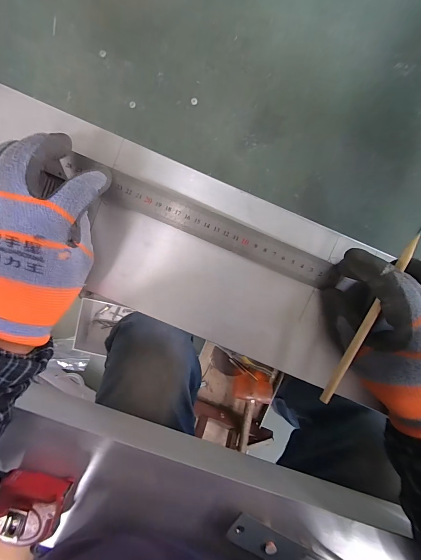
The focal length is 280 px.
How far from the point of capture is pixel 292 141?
839 mm

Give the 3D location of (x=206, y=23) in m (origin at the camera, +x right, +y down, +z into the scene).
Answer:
(-0.009, -0.709, 0.809)

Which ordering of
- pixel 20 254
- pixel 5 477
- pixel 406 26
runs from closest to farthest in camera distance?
1. pixel 20 254
2. pixel 5 477
3. pixel 406 26

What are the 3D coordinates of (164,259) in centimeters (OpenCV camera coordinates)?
(-4.5, -2.0, 28.3)

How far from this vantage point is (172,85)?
2.746ft

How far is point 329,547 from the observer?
0.304m

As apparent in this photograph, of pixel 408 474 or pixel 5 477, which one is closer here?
pixel 408 474

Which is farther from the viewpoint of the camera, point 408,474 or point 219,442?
point 219,442

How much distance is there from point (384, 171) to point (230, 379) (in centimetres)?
74.9

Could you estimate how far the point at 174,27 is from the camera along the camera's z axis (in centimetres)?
81.5

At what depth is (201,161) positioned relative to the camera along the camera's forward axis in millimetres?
849

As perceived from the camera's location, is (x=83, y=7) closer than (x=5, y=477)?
No

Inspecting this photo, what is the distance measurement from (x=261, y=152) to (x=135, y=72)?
42.6cm

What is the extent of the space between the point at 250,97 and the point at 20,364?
0.887 metres

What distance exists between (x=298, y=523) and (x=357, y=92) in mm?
1030

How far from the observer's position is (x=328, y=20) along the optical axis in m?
0.780

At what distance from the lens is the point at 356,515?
1.029 ft

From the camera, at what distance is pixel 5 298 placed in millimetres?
209

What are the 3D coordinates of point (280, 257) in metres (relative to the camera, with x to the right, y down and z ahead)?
(0.069, -0.022, 0.278)

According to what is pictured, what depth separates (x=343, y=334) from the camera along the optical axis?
0.256 meters

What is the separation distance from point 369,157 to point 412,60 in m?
0.276

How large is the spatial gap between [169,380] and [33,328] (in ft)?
0.681

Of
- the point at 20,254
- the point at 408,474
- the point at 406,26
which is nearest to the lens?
the point at 20,254
